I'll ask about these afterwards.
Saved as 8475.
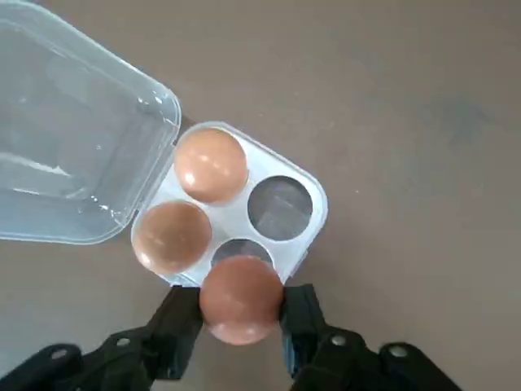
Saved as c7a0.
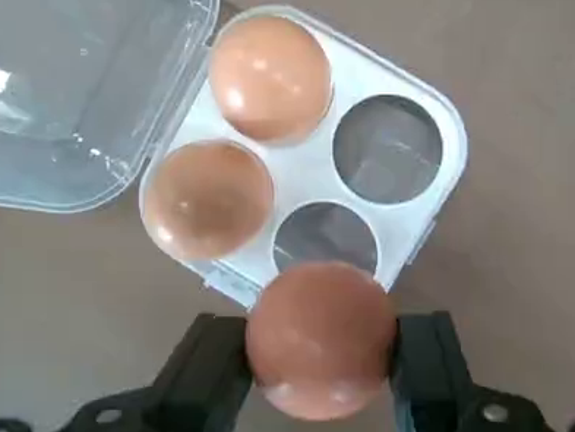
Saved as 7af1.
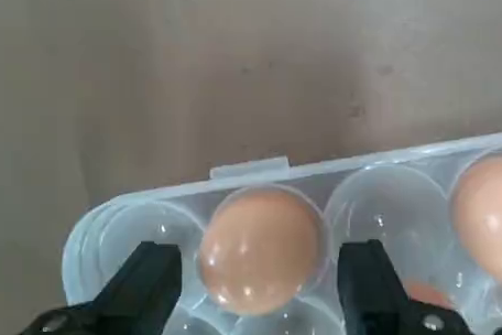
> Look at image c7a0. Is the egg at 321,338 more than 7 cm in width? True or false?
False.
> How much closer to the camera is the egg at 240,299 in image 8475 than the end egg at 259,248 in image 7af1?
2.3 cm.
